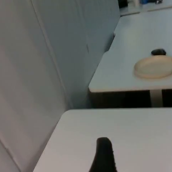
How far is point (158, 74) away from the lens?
1.028 metres

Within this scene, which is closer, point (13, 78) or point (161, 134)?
point (13, 78)

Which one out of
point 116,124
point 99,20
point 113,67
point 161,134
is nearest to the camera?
point 161,134

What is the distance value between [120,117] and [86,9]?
0.638m

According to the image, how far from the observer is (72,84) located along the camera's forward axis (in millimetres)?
1026

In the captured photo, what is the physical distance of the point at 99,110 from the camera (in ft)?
3.016

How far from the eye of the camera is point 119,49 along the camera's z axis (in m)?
1.401

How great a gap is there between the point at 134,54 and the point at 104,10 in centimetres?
39.7

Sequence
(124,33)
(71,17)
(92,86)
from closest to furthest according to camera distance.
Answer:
(71,17) < (92,86) < (124,33)

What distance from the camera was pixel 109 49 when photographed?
1442 millimetres

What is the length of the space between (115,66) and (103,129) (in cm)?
49.3

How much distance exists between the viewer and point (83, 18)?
1.151 meters

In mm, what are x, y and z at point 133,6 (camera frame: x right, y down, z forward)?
(445, -749, 2108)

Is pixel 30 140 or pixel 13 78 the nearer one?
pixel 13 78

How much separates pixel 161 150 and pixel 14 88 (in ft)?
1.607

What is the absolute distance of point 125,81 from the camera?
107.4cm

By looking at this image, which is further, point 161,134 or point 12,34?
point 161,134

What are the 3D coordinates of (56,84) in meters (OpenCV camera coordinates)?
(-0.121, -0.004, 0.903)

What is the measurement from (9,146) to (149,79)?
0.676m

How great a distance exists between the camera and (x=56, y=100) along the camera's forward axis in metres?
0.905

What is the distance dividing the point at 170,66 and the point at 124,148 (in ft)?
1.718

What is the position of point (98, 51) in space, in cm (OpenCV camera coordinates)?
(7.7, -20.8, 134.4)

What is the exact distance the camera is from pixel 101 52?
140.0 cm
